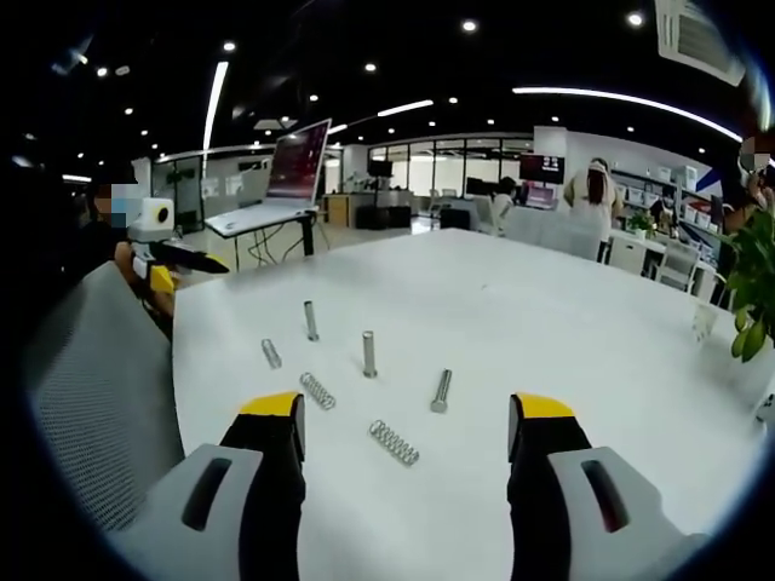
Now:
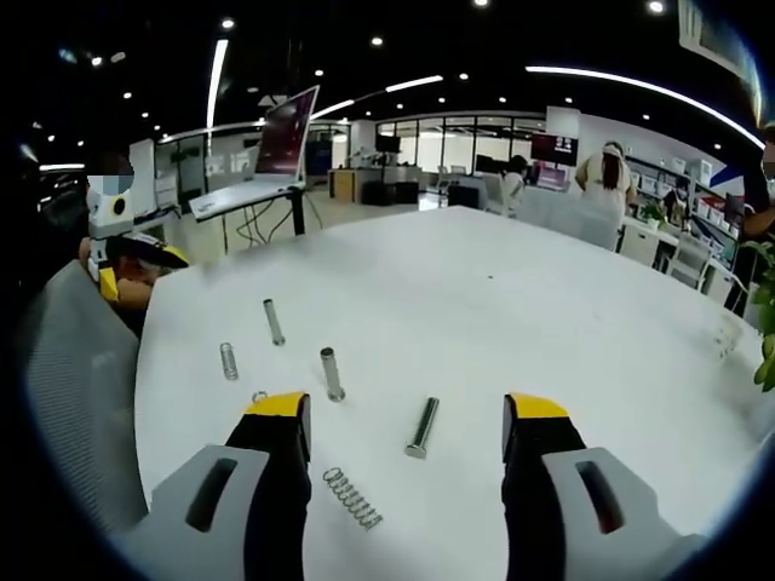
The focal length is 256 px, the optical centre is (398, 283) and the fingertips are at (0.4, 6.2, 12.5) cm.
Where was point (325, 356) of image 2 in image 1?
[365, 338]
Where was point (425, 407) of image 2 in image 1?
[442, 375]
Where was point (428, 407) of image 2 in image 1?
[444, 375]
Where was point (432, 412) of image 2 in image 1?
[448, 378]
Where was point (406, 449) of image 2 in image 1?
[431, 405]
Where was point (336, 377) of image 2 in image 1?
[372, 357]
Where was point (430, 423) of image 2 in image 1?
[447, 386]
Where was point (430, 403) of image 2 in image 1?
[446, 373]
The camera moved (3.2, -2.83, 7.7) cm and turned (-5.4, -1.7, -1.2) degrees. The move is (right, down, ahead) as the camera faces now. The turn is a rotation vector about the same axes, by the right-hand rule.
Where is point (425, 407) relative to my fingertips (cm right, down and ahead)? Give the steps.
Same point in image 1: (442, 375)
Lens distortion: too large to triangulate
Depth ≈ 20.6 cm
Right of the camera ≈ 2.4 cm
Down from the camera ≈ 10.9 cm
From the fingertips = (right, down, depth) - fingertips = (2.4, 10.9, 20.6) - (0.4, 6.2, 12.5) = (2.0, 4.7, 8.1) cm
Between the fingers? no
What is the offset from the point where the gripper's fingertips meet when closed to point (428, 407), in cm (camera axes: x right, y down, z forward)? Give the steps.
Same point in image 1: (444, 375)
Lens distortion: too large to triangulate
Depth ≈ 20.5 cm
Right of the camera ≈ 2.6 cm
Down from the camera ≈ 10.9 cm
From the fingertips = (right, down, depth) - fingertips = (2.6, 10.9, 20.5) - (0.4, 6.2, 12.5) = (2.2, 4.7, 8.0) cm
Between the fingers? no
